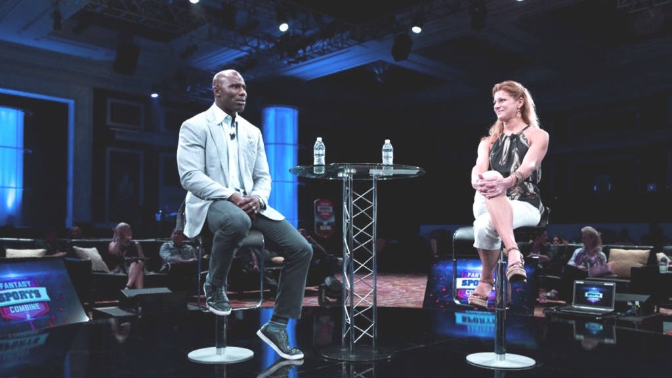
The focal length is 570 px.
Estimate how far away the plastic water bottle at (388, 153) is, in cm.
326.4
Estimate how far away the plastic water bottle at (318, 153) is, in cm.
323.8
